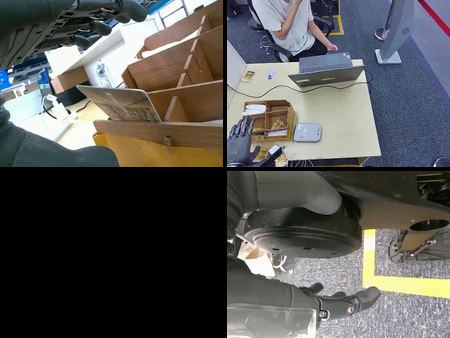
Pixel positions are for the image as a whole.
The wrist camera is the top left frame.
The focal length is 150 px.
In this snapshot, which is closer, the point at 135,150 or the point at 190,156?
the point at 190,156

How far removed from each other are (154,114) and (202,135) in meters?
0.027

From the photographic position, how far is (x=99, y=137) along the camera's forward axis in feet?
0.518

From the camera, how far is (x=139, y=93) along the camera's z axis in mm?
78

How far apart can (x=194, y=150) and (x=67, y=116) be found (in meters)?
0.513

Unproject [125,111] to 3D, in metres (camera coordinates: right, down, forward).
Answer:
(0.010, 0.020, 0.109)

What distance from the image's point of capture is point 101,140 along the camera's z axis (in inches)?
6.20

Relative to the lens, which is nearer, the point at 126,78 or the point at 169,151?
the point at 169,151

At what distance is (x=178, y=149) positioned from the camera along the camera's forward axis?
0.307ft

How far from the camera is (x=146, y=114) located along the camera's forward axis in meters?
0.098

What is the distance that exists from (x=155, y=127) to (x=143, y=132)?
13 millimetres

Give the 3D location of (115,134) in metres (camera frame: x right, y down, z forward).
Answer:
(0.004, 0.047, 0.137)

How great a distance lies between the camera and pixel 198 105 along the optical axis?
99 millimetres

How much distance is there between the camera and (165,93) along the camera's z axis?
0.365 ft

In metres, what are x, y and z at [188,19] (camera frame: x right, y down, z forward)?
(0.102, -0.085, 0.199)

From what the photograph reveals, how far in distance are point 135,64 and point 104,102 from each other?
109 millimetres

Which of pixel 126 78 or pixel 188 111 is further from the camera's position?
pixel 126 78

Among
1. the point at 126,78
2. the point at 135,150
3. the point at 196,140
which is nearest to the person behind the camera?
the point at 196,140

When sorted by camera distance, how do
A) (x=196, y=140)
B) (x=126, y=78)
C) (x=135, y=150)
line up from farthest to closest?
(x=126, y=78) > (x=135, y=150) > (x=196, y=140)

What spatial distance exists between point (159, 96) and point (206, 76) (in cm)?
6.4

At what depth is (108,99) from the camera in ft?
0.338

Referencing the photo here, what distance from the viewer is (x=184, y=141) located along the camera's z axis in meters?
0.088

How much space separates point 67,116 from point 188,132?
0.515 m
